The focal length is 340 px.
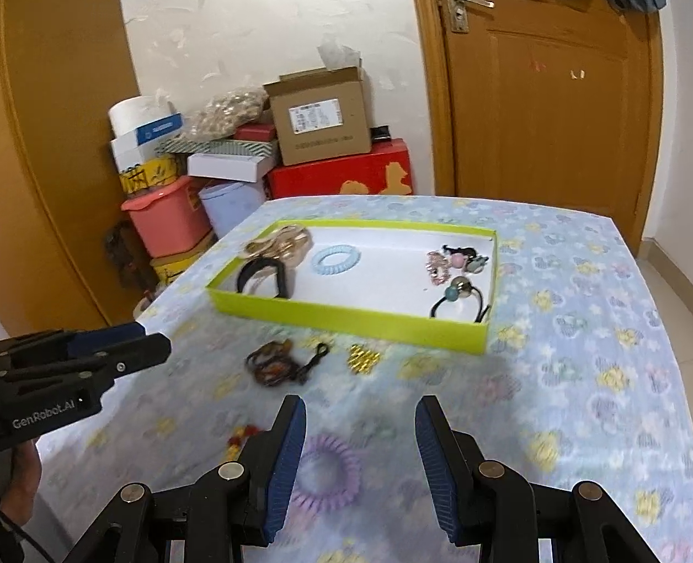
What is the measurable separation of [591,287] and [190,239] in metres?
0.967

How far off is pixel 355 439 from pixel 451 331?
0.104m

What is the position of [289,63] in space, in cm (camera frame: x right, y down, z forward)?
(-17.4, -66.9, 87.1)

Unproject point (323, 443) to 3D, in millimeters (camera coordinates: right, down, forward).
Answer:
(-16, 106, 205)

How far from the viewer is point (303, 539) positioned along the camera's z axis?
0.500 ft

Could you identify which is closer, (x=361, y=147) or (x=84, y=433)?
(x=84, y=433)

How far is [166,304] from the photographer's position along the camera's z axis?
39.0 centimetres

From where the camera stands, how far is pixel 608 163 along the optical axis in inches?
34.68

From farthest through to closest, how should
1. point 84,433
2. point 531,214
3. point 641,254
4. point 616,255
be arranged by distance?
point 641,254
point 531,214
point 616,255
point 84,433

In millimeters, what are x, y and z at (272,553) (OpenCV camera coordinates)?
(-45, 154, 146)

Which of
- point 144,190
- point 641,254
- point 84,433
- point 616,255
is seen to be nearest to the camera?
point 84,433

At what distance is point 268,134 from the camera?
2.684 feet

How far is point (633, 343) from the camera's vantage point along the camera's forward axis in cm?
21.3

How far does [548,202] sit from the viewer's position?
1007 millimetres

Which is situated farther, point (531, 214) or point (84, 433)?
point (531, 214)

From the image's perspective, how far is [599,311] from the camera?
0.830 feet

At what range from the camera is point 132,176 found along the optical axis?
0.807 m

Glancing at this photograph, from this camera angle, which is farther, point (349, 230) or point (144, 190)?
point (144, 190)

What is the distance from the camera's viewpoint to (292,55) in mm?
856

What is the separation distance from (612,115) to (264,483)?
4.307 feet

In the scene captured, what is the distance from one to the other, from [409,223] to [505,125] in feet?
2.546

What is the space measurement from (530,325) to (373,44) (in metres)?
0.930

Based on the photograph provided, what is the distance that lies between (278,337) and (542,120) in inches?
40.59
